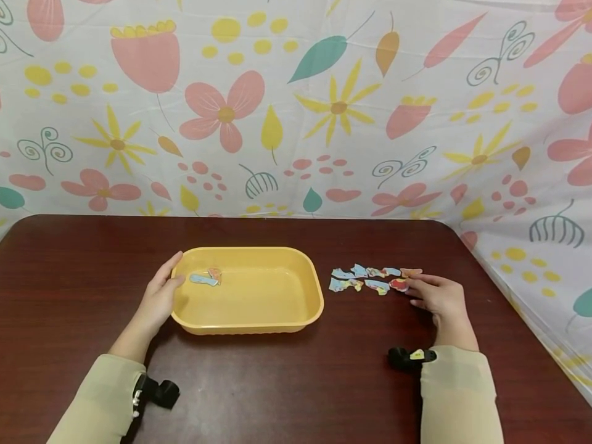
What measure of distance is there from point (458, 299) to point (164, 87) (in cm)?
57.7

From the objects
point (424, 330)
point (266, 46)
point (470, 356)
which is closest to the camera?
point (266, 46)

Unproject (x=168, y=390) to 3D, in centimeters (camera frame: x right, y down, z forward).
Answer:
(-17.1, 25.2, 37.0)

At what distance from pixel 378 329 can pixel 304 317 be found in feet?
0.420

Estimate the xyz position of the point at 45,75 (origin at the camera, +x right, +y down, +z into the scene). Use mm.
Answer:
(-333, -219, 343)

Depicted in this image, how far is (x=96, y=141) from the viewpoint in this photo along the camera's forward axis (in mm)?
442

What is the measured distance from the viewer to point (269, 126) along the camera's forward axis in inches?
19.22

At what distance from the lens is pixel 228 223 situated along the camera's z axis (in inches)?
26.43

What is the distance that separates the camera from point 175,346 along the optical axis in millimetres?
438

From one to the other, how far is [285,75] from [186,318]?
45.0 centimetres

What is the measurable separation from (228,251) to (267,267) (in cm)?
8.4

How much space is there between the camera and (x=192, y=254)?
0.504 meters

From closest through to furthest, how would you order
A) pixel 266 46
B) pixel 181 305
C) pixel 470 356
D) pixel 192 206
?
pixel 266 46
pixel 470 356
pixel 181 305
pixel 192 206

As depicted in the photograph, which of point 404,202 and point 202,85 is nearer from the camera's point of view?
point 202,85

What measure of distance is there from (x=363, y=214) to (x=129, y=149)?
52.3cm

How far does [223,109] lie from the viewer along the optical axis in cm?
43.9

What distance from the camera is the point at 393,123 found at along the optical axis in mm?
486

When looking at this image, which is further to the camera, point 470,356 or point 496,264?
point 496,264

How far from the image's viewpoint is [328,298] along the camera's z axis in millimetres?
566

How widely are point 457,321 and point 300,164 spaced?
1.216 feet

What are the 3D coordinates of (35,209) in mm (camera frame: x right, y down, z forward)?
(-566, -31, 556)

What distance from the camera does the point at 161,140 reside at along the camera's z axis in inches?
18.11
